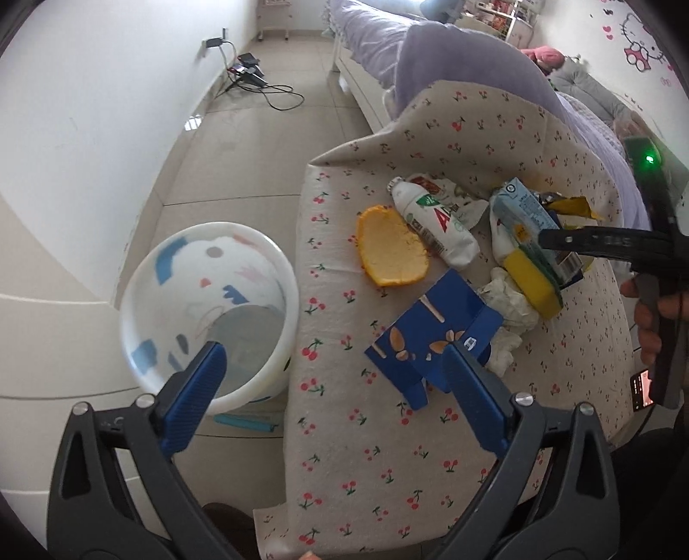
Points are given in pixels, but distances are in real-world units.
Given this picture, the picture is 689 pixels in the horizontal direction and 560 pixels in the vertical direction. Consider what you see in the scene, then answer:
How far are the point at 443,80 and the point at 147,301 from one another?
42.9 centimetres

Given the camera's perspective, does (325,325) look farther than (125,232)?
No

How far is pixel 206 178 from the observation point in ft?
2.390

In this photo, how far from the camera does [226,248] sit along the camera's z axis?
0.284 meters

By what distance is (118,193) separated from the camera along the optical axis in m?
0.435

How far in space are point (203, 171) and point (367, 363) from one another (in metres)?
0.810

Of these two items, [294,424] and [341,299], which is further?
[341,299]

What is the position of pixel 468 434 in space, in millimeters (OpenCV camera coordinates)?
(117, 141, 174)

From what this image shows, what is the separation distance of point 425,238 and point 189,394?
0.246m

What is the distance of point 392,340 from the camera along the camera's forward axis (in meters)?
0.191

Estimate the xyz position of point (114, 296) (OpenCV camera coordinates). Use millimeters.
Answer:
(-472, 55, 427)

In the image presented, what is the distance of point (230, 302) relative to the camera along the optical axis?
386mm

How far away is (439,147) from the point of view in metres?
0.266

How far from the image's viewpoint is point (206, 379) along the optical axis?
0.280 ft

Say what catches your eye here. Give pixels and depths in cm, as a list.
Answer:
- cloth (388, 431): 17.4 cm

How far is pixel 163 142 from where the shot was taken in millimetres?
623

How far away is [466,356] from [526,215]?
20.8cm
